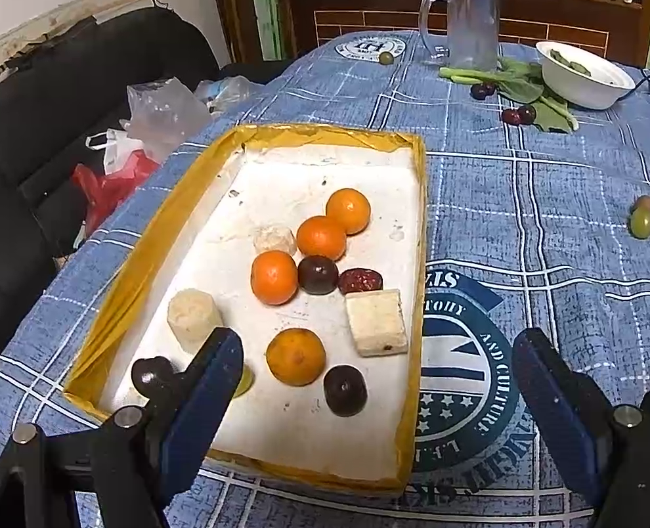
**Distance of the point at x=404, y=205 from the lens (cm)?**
Approximately 33.2 cm

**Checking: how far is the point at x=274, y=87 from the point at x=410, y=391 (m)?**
Approximately 0.500 m

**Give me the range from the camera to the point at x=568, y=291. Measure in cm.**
Approximately 23.8 cm

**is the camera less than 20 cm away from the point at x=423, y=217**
No

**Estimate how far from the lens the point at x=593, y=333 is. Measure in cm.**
Approximately 20.9 cm

